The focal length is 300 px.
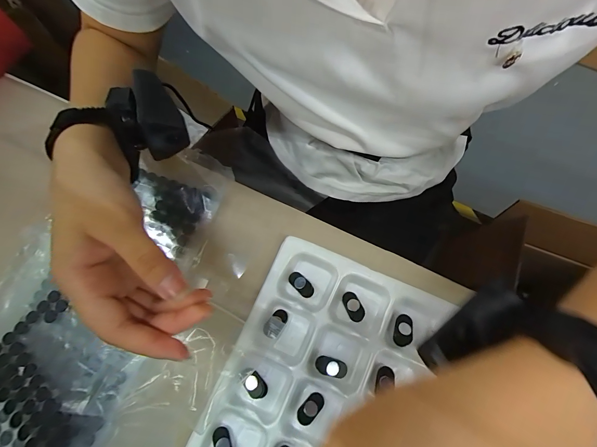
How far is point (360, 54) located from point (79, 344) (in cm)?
30.3

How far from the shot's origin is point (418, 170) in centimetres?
35.6

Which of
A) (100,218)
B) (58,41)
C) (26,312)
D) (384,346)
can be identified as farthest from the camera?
(58,41)

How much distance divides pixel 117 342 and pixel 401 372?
19.3 centimetres

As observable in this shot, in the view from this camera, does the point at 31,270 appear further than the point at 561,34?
Yes

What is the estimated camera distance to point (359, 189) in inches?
13.93

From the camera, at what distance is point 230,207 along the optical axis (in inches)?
10.86

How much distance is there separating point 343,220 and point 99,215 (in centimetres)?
32.2

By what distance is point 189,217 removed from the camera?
27.0 centimetres

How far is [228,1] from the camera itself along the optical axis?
189 millimetres

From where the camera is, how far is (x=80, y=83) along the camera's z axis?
239mm

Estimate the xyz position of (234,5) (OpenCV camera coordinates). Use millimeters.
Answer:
(-41, -139, 190)

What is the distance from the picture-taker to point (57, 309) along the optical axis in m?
0.250

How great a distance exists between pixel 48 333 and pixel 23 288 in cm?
4.8

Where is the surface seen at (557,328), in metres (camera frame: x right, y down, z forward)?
(0.114, 0.046, 0.132)

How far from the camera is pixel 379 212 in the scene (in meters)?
0.427

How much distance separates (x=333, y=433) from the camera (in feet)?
0.430

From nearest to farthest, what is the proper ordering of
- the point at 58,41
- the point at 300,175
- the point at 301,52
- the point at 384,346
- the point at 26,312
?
the point at 301,52
the point at 384,346
the point at 26,312
the point at 300,175
the point at 58,41

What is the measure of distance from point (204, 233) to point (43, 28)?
0.701 m

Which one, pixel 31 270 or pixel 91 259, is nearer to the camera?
pixel 91 259

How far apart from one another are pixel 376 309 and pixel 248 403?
12.1cm

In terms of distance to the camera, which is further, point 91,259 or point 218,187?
point 218,187

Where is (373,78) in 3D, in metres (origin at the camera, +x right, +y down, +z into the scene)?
(0.050, -0.097, 0.199)
